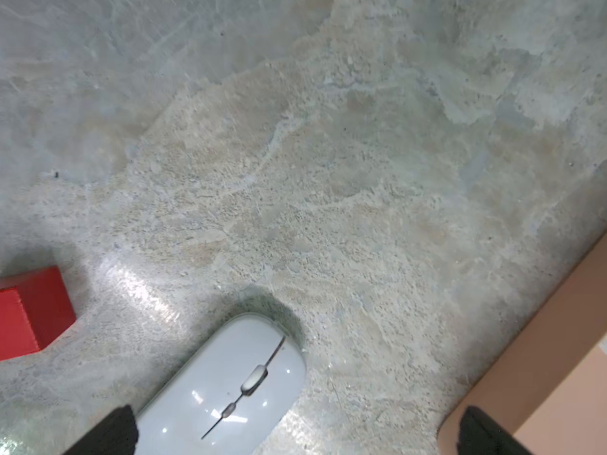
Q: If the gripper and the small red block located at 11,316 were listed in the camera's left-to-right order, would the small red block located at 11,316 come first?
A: yes
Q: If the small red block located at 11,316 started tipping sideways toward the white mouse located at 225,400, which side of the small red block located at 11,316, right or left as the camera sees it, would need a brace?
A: right
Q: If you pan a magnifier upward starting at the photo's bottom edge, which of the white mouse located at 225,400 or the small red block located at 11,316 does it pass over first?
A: the white mouse
